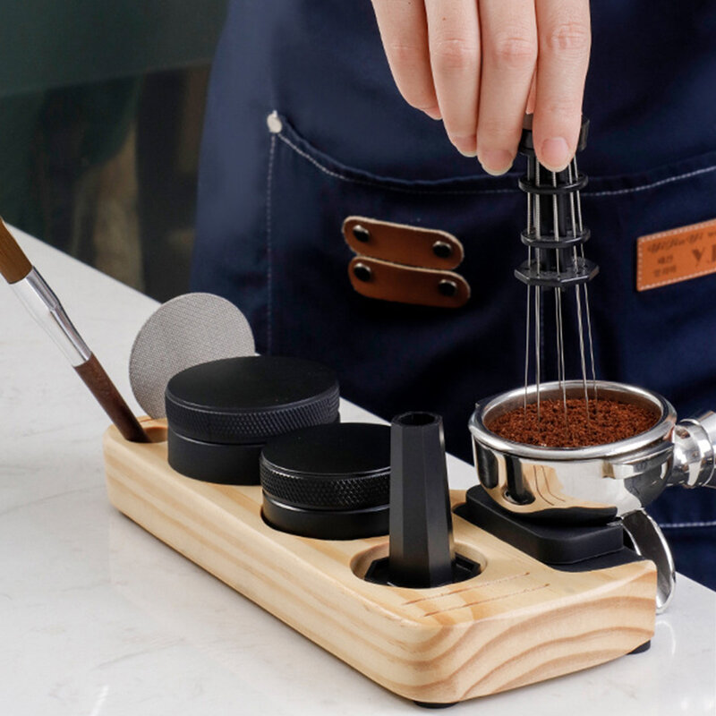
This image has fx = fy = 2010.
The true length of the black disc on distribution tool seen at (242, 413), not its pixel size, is 6.3 centimeters.
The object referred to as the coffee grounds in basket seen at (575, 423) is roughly 5.5 centimeters long.
